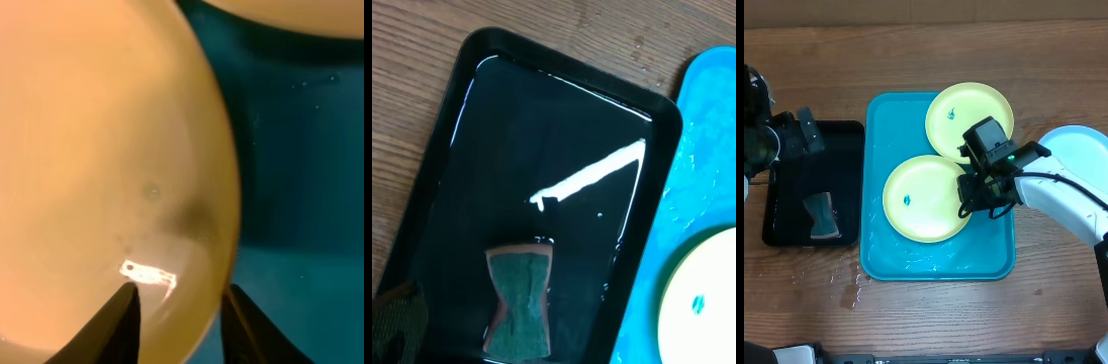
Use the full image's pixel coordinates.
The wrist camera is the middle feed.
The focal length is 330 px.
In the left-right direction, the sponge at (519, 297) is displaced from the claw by 5.3 cm left.
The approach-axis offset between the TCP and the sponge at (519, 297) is 12.1 cm.
